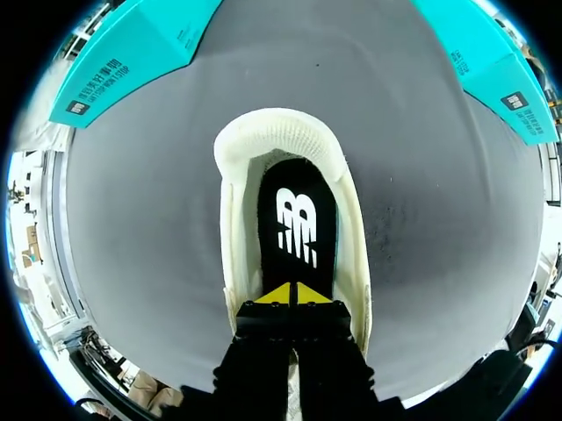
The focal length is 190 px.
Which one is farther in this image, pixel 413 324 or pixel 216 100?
pixel 413 324

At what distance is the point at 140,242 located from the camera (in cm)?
18.1

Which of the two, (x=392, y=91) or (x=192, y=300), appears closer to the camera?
(x=392, y=91)

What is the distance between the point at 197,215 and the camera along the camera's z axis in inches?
6.81

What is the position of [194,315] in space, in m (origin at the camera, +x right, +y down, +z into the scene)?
(-0.130, 0.129, 0.187)

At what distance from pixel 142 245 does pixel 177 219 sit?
81 mm

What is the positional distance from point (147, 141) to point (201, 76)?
4.18 inches

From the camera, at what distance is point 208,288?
18.1cm

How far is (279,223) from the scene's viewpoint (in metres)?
0.129

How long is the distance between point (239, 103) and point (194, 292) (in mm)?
219

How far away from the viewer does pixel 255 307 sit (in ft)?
0.246

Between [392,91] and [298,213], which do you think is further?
[392,91]

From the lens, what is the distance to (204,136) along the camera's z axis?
6.46 inches

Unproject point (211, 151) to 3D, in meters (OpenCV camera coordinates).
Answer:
(-0.085, -0.066, 0.166)

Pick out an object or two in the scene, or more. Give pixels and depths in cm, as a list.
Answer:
- black insole [298, 220]: 12.6 cm

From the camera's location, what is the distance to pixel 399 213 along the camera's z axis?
166mm

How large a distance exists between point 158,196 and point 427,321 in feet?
1.274

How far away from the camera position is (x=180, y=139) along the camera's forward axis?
6.50 inches
